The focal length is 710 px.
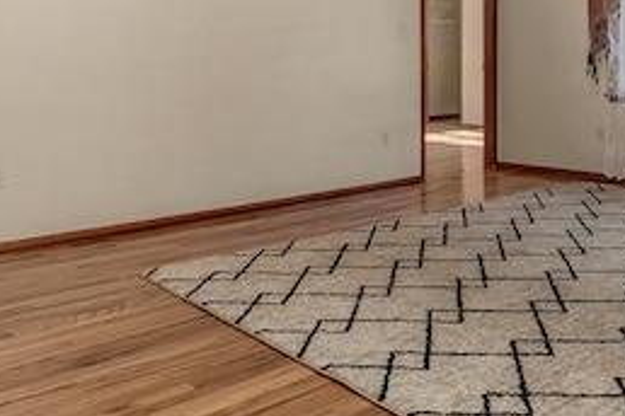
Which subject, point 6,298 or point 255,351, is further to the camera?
point 6,298

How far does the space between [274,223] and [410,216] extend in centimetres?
86

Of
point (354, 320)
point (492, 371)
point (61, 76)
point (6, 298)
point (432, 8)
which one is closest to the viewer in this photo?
point (492, 371)

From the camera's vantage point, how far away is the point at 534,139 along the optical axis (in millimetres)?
6150

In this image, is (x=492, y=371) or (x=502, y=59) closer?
(x=492, y=371)

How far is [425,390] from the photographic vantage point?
2.28 meters

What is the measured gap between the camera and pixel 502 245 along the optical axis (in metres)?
3.83

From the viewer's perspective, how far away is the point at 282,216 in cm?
496

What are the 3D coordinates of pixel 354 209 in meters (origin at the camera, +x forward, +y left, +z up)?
(5.04, -0.32, 0.00)

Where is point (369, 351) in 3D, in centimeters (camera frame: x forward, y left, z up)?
(262, -22, -49)

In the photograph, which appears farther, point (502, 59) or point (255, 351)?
point (502, 59)

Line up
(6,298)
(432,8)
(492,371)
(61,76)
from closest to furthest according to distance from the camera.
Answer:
1. (492,371)
2. (6,298)
3. (61,76)
4. (432,8)

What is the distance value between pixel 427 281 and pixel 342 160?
2.38 metres

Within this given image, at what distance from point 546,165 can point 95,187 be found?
11.9 ft

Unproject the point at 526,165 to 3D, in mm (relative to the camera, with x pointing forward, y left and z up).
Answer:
(6278, -1969, 370)

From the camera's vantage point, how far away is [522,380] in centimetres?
228

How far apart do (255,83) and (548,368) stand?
3.27 metres

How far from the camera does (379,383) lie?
2370 millimetres

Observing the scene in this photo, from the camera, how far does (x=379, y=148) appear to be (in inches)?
226

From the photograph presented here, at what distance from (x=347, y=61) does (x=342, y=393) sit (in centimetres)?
354

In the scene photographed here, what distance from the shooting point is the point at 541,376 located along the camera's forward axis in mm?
2290

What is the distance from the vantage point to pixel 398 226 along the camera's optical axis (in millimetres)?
4399

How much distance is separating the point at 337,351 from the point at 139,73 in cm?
263
